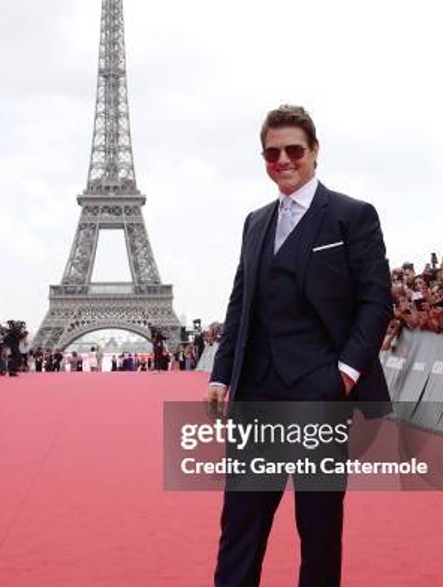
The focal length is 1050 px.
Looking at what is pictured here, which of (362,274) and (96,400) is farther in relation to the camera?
(96,400)

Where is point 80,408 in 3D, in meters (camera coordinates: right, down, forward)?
(-2.13, 1.73, 15.73)

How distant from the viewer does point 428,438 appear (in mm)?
10403

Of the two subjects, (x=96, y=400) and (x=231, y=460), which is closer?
(x=231, y=460)

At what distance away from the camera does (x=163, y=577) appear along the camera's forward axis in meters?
4.71

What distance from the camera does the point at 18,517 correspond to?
6173mm

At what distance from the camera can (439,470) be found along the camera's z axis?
8.50 meters

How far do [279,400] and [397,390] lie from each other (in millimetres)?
9668

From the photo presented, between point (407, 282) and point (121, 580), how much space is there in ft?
31.0

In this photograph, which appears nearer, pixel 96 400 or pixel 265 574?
pixel 265 574

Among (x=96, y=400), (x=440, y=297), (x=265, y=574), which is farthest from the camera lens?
(x=96, y=400)

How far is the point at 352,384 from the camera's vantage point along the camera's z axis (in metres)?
3.25

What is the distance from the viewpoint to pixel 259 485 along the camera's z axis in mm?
3340

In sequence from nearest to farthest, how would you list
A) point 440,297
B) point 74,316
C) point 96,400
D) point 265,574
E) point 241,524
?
point 241,524
point 265,574
point 440,297
point 96,400
point 74,316

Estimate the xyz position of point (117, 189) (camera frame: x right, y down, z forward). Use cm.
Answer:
(-677, -677, 6797)

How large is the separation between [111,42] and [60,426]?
60.8 metres

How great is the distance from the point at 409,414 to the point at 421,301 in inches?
54.1

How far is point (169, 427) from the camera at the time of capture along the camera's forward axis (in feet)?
36.4

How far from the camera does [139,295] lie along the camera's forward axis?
6401 centimetres

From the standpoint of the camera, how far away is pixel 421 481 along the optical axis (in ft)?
26.6

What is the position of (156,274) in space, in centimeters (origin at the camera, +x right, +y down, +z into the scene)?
(-404, -116, 6485)

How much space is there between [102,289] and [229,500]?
62450mm

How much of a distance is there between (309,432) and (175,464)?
5.64 metres
